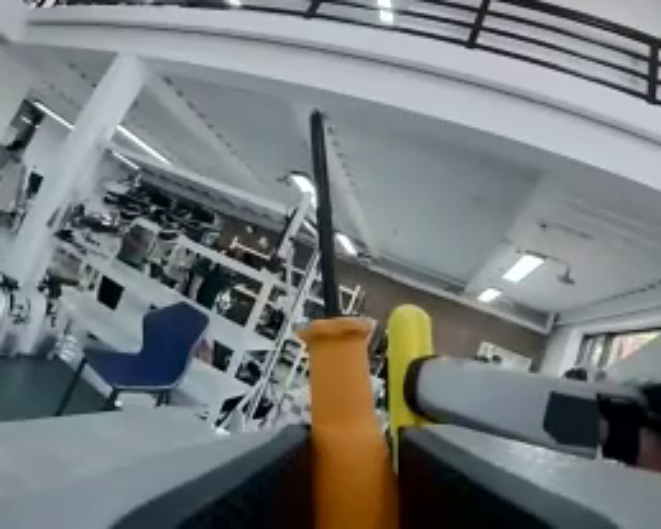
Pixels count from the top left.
Question: How far from point (x=128, y=338) is point (x=506, y=52)?
A) 136 cm
B) 217 cm
C) 347 cm
Answer: C

Question: Depth to point (x=437, y=29), please.
A) 252 cm
B) 115 cm
Answer: A

Question: Which one's further back, point (x=654, y=187) or point (x=90, y=236)?
A) point (x=654, y=187)
B) point (x=90, y=236)
Answer: B

Question: dist point (x=654, y=187) to point (x=437, y=29)?
A) 829 cm
B) 393 cm
C) 187 cm
D) 89 cm
Answer: C

Question: I'm wondering how far point (x=504, y=34) is from point (x=90, y=236).
A) 151 cm
B) 353 cm
C) 99 cm
D) 231 cm
Answer: B

Question: Which of point (x=506, y=52) and point (x=128, y=338) is at the greater distance from the camera?
A) point (x=506, y=52)
B) point (x=128, y=338)
Answer: B

Question: What distance is point (x=504, y=34) from the camera at?
A) 357 cm
B) 99 cm
C) 233 cm
D) 152 cm
Answer: C

